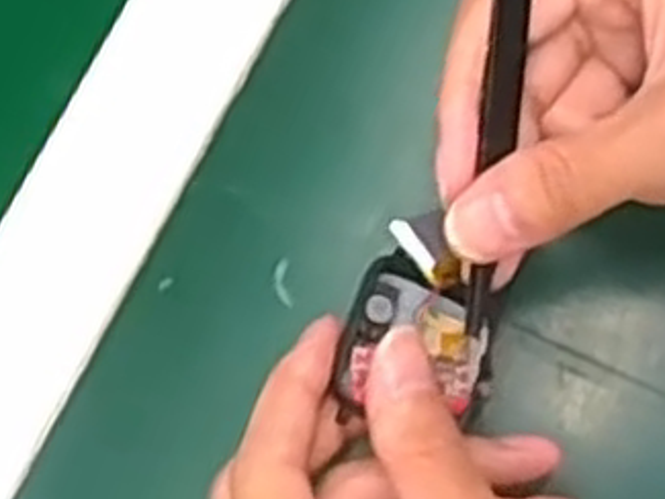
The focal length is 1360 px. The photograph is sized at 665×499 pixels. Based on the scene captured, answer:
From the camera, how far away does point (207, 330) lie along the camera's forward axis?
1.286 ft

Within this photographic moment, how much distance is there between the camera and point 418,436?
0.32 metres

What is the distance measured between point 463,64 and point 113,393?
0.14 metres

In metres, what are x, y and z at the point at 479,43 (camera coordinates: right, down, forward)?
(0.036, -0.050, 0.335)

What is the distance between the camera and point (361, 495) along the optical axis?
1.115ft

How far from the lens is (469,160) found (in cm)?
33.2

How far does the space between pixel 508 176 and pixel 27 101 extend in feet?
0.79

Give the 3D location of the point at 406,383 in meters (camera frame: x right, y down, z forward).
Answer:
(0.018, 0.032, 0.328)

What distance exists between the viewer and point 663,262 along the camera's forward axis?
381 mm

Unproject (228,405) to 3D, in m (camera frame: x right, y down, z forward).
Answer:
(-0.029, 0.044, 0.389)

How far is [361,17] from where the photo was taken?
409 mm

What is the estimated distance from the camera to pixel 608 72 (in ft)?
1.15

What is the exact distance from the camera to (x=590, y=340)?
37.9cm

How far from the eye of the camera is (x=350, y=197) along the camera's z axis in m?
0.40
